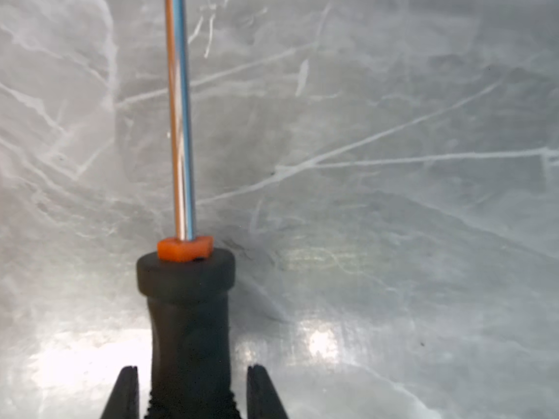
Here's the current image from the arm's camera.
farther from viewpoint point [25, 182] vs point [487, 393] ... Point [487, 393].
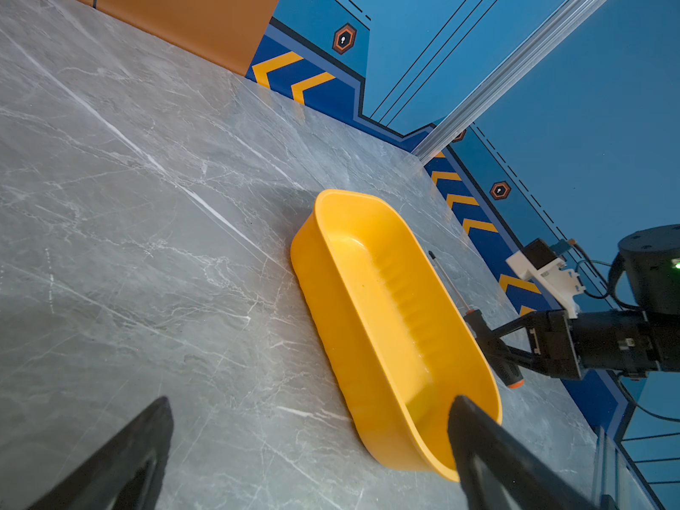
farther from viewpoint point [652, 355] vs point [254, 261] ... Point [652, 355].
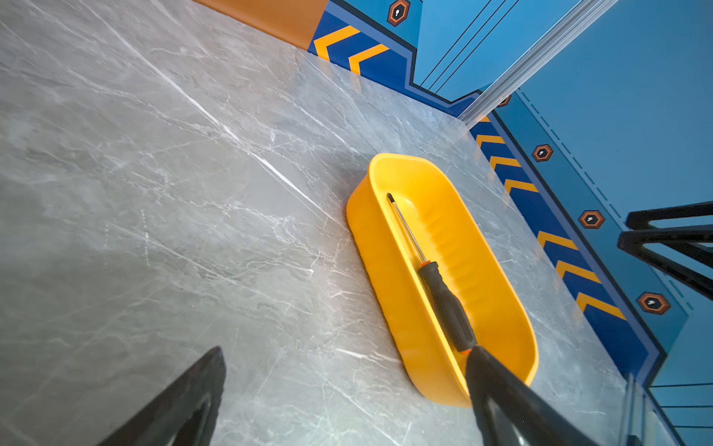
farther from viewpoint point [488, 387] vs point [595, 339] ... Point [595, 339].
